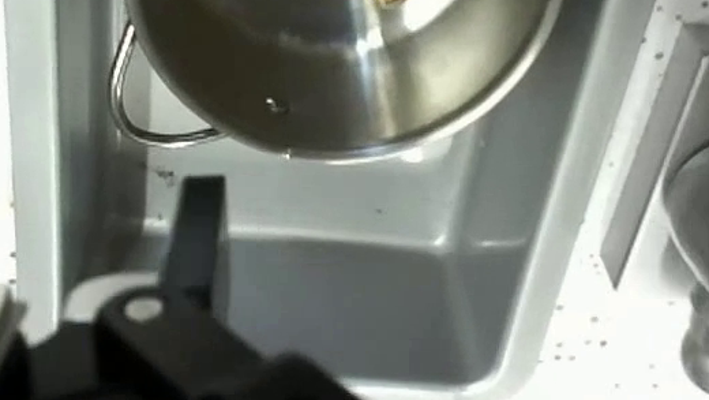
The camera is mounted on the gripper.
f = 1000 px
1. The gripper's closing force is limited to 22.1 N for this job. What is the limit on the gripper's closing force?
The closing force is limited to 22.1 N.
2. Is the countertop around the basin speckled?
Yes, it has dark specks.
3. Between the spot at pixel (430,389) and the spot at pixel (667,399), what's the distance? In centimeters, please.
About 9.7 centimetres apart.
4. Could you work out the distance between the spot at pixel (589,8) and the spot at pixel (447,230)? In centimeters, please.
They're about 12.2 centimetres apart.
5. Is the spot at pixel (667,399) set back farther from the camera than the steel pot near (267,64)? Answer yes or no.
yes
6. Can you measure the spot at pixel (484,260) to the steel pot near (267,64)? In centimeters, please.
approx 11.6 centimetres
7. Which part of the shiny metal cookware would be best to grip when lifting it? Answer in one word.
Handle
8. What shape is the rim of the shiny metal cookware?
Round, like a circle
